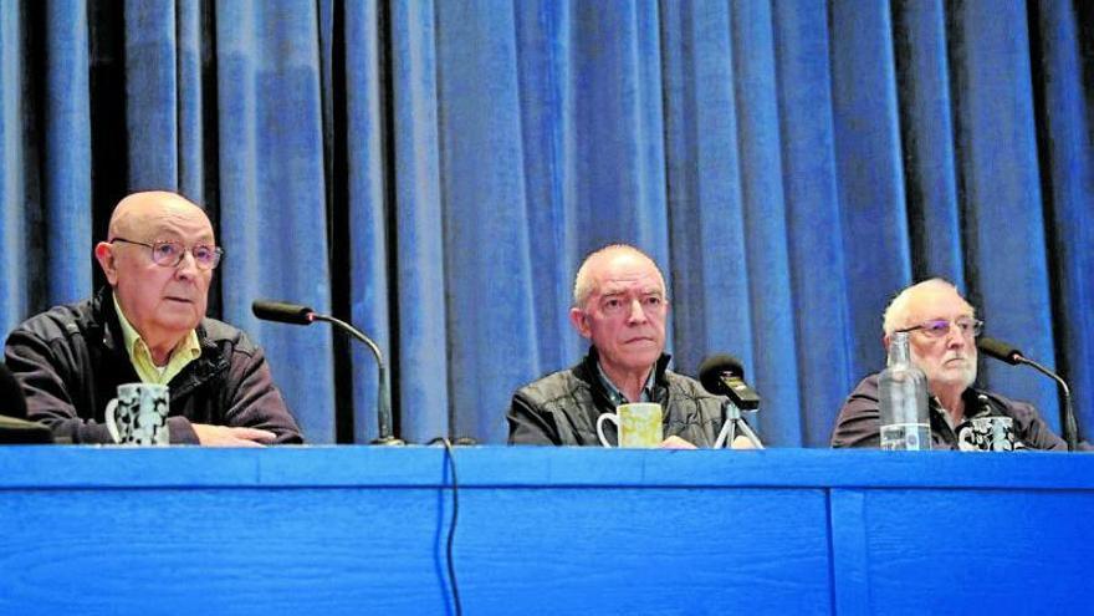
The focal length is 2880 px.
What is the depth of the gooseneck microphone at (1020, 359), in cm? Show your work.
Edges: (980, 335), (1079, 445)
True span parallel to the image plane: about 27.5 cm
Apparent span = sqrt((1079 - 980)^2 + (445 - 335)^2) = 148 px
Distance from the camera = focal length * true span / apparent span = 2880 * 27.5 / 148 = 535.1 cm
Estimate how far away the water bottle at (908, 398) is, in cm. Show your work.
Edges: (902, 332), (906, 450)
True span parallel to the image plane: about 19.7 cm
Apparent span = sqrt((906 - 902)^2 + (450 - 332)^2) = 118 px
Distance from the camera = focal length * true span / apparent span = 2880 * 19.7 / 118 = 480.8 cm
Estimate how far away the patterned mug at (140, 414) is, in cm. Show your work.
Edges: (104, 413), (169, 413)
True span parallel to the image plane: about 7.8 cm
Apparent span = 169 - 104 = 65 px
Distance from the camera = focal length * true span / apparent span = 2880 * 7.8 / 65 = 345.6 cm
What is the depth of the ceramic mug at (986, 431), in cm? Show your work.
Edges: (956, 432), (1015, 432)
True span parallel to the image plane: about 9.9 cm
Apparent span = 1015 - 956 = 59 px
Distance from the camera = focal length * true span / apparent span = 2880 * 9.9 / 59 = 483.3 cm
